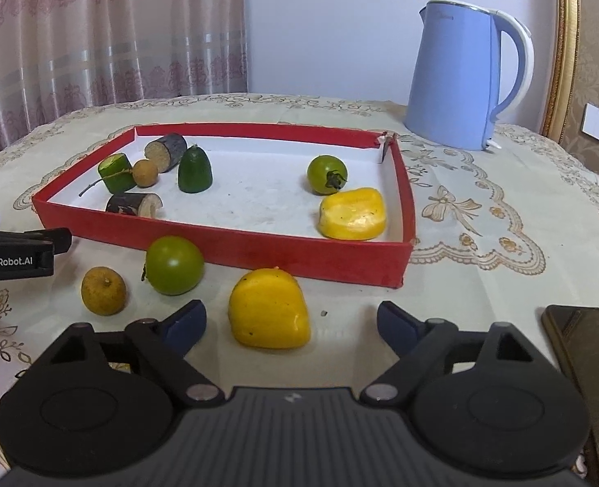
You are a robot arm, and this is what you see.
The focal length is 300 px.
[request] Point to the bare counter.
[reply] Not in the image.
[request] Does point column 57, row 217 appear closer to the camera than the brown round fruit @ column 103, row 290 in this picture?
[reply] Nope.
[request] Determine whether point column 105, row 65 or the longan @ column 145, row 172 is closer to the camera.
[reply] longan @ column 145, row 172
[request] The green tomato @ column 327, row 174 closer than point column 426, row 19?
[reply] Yep.
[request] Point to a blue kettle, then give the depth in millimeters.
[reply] column 457, row 81, 352 mm
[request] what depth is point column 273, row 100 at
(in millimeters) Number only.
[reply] 563
